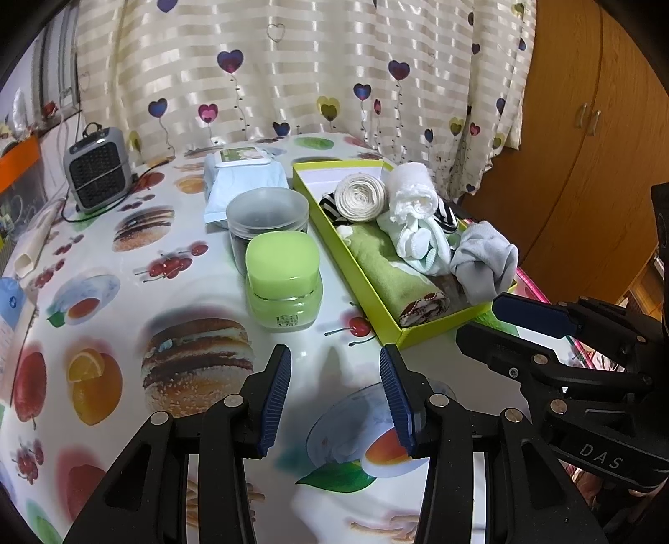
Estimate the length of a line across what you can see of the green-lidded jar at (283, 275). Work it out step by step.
True size ≈ 7.0 cm
Endpoints: (283, 231), (285, 330)
Size in pixels = √((285 - 283)² + (330 - 231)²) = 99 px
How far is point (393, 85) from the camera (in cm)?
56.7
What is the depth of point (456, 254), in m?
0.19
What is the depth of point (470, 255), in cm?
18.2
